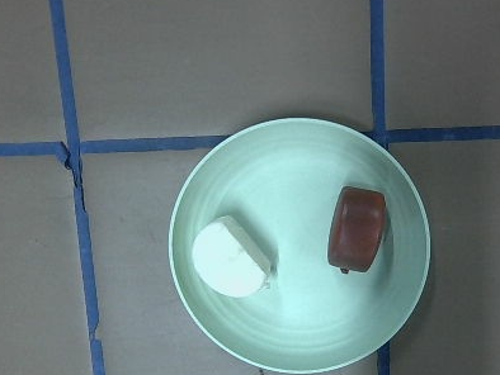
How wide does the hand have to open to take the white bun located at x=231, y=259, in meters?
About 0.06 m.
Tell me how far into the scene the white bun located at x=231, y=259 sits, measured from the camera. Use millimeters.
That's 436 mm.
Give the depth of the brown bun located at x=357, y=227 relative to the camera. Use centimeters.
Close to 43 cm.
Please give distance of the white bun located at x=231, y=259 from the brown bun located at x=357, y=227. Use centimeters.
Around 10 cm, point to point.
